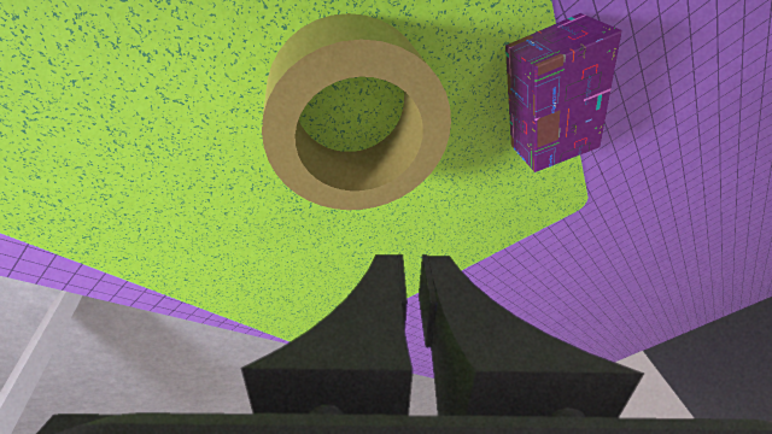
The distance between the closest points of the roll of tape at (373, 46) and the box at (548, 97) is 5.6cm.
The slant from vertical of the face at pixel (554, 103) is 90 degrees.
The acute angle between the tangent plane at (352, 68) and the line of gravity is 90 degrees.
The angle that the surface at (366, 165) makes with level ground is 90 degrees.
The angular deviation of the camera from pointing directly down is 46 degrees.
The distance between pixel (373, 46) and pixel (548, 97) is 12.0cm.
